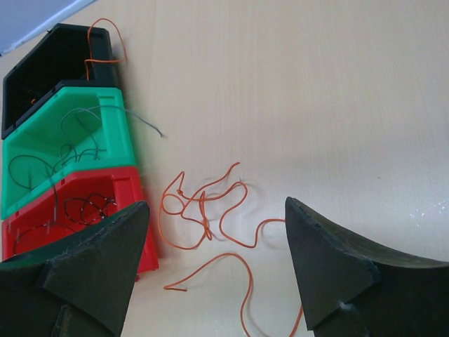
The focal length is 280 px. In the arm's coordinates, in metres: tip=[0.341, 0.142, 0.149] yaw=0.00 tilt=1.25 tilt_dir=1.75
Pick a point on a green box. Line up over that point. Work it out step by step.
Green box: pixel (97, 140)
Going straight down, the gripper lands at: (286, 230)
Error right in the picture ≈ -0.267 m
Error up in the picture ≈ 0.144 m
Picture right, in the arm's axes = (cos(yaw), sin(yaw)) = (cos(0.00), sin(0.00)) = (1.000, 0.000)
Picture up, in the arm's axes = (-sin(yaw), cos(yaw)) = (0.000, 1.000)
Move = error right × picture right + error up × picture up = -0.267 × (1.000, 0.000) + 0.144 × (0.000, 1.000) = (-0.267, 0.144) m
Target = tip + move = (0.341, 0.142) + (-0.267, 0.144) = (0.074, 0.286) m
Length of the move = √((-0.267)² + 0.144²) = 0.303 m
Lined up to begin with (within 0.02 m)? 0.303 ≥ 0.02, so no
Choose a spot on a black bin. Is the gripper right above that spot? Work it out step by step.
Black bin: pixel (53, 66)
Going straight down, the gripper lands at: (286, 230)
Error right in the picture ≈ -0.329 m
Error up in the picture ≈ 0.265 m
Picture right, in the arm's axes = (cos(yaw), sin(yaw)) = (cos(0.00), sin(0.00)) = (1.000, 0.000)
Picture up, in the arm's axes = (-sin(yaw), cos(yaw)) = (0.000, 1.000)
Move = error right × picture right + error up × picture up = -0.329 × (1.000, 0.000) + 0.265 × (0.000, 1.000) = (-0.329, 0.265) m
Target = tip + move = (0.341, 0.142) + (-0.329, 0.265) = (0.012, 0.407) m
Length of the move = √((-0.329)² + 0.265²) = 0.422 m
Lined up (within 0.02 m)? 0.422 ≥ 0.02, so no
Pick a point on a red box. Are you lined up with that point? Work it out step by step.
Red box: pixel (114, 187)
Going straight down, the gripper lands at: (286, 230)
Error right in the picture ≈ -0.170 m
Error up in the picture ≈ 0.050 m
Picture right, in the arm's axes = (cos(yaw), sin(yaw)) = (cos(0.00), sin(0.00)) = (1.000, 0.000)
Picture up, in the arm's axes = (-sin(yaw), cos(yaw)) = (0.000, 1.000)
Move = error right × picture right + error up × picture up = -0.170 × (1.000, 0.000) + 0.050 × (0.000, 1.000) = (-0.170, 0.050) m
Target = tip + move = (0.341, 0.142) + (-0.170, 0.050) = (0.171, 0.192) m
Length of the move = √((-0.170)² + 0.050²) = 0.177 m
Lined up (within 0.02 m)? 0.177 ≥ 0.02, so no
